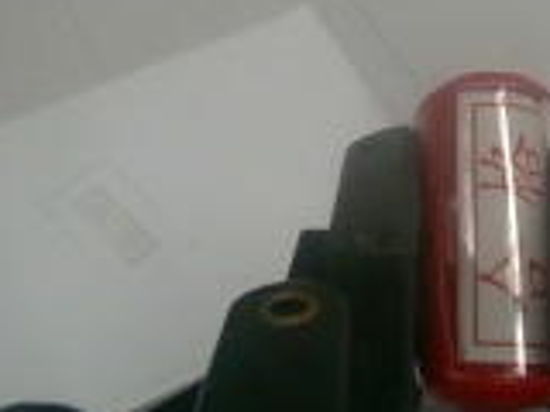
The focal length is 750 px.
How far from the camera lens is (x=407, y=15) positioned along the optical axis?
10.57 inches

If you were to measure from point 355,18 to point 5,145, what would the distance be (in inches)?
4.85

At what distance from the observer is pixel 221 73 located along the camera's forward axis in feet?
0.852

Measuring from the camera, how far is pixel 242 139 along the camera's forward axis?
0.807ft

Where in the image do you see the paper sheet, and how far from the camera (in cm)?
[91,235], 23.4 cm

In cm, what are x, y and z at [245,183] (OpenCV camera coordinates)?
(-0.8, -0.7, 23.8)

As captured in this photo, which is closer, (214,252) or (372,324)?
(372,324)

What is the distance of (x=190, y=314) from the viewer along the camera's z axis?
0.718 ft

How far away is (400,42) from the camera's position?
26.2 centimetres

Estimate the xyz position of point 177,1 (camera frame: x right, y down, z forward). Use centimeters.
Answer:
(-3.5, -7.5, 28.0)

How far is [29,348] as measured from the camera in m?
0.219

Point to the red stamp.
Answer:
[486, 235]

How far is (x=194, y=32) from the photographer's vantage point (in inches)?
10.70

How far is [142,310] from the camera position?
220 mm

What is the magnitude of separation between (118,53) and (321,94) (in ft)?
0.238

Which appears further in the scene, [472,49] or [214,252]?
[472,49]

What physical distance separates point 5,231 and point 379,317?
0.609 feet

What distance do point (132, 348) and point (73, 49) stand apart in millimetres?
113

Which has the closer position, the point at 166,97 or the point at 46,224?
the point at 46,224
